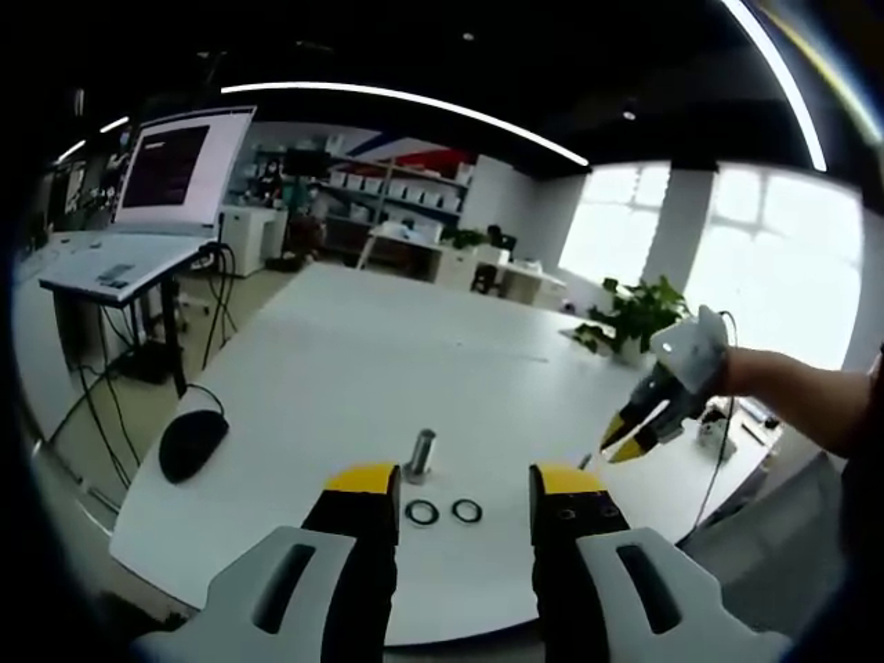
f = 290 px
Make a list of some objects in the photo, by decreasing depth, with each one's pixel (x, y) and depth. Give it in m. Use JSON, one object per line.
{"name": "white cabinet", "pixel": [550, 294], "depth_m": 3.580}
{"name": "green potted plant", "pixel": [468, 238], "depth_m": 3.504}
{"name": "white cabinet", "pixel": [455, 270], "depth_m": 3.144}
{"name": "white desk", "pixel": [455, 268], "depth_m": 3.140}
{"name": "computer monitor", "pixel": [296, 162], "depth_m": 3.067}
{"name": "green potted plant", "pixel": [637, 312], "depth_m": 0.914}
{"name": "white desk", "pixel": [340, 369], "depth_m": 0.469}
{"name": "silver metal cylinder", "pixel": [416, 471], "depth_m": 0.307}

